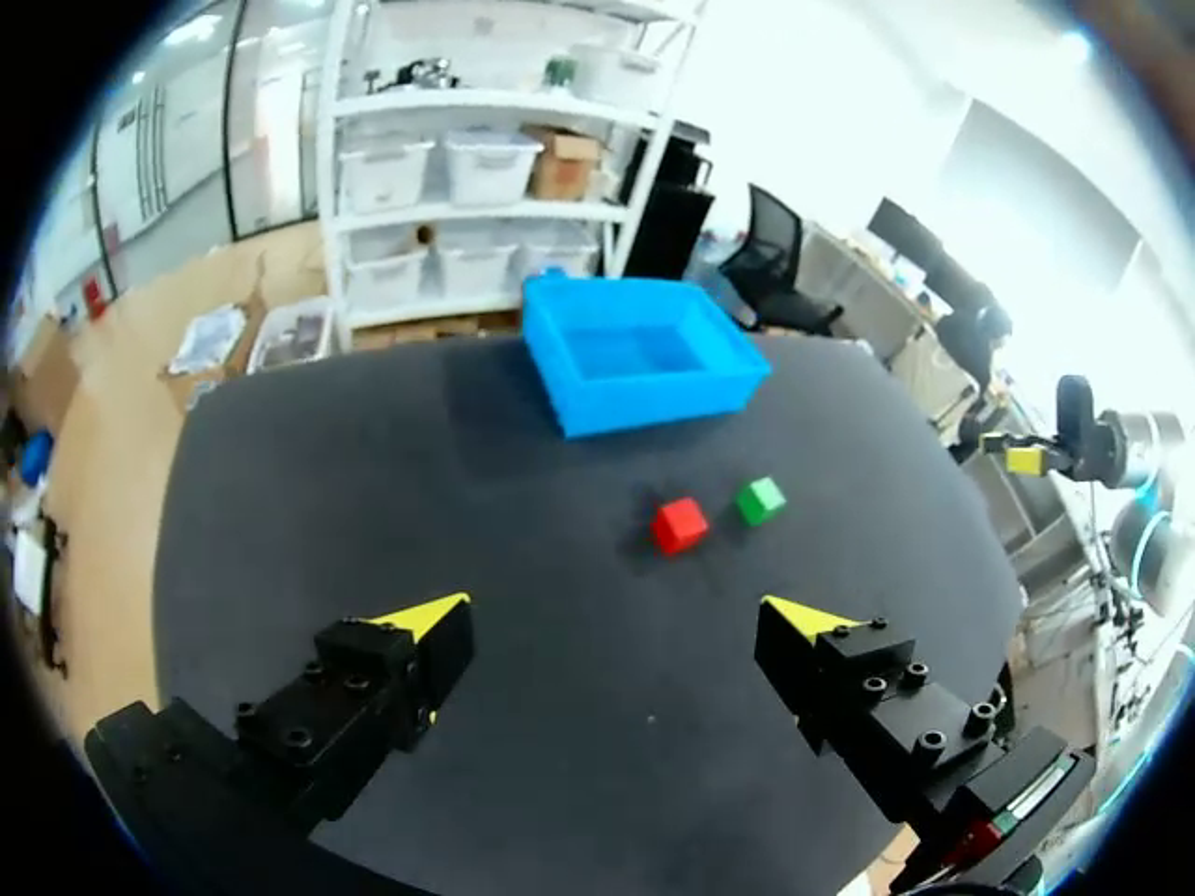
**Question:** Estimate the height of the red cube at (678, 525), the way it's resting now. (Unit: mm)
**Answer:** ~27 millimeters.

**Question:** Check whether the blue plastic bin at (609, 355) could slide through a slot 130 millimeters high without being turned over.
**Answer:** Yes.

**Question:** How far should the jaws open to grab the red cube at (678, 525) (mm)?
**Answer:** ~42 millimeters.

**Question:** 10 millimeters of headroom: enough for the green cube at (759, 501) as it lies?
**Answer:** No.

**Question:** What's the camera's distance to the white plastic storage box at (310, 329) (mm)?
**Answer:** ~1101 millimeters.

